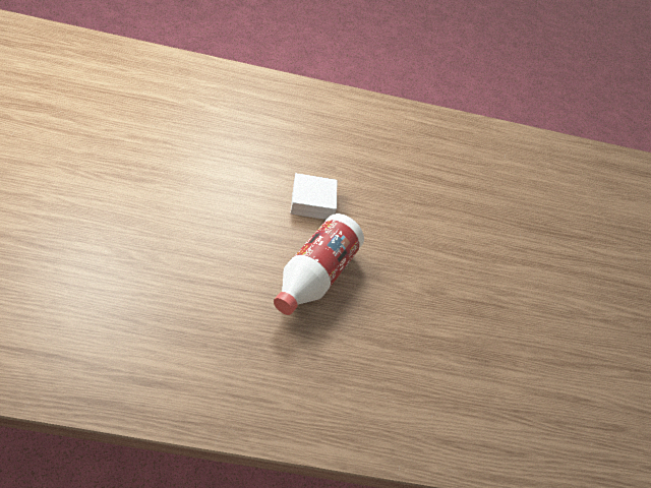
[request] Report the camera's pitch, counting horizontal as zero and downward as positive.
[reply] 49 deg
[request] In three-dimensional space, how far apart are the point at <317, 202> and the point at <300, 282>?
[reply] 18 cm
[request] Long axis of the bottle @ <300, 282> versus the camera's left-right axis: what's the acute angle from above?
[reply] 59 deg
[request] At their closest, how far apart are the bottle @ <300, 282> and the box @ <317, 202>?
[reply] 4 cm
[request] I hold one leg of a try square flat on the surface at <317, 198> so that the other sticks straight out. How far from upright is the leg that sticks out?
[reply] 0 deg
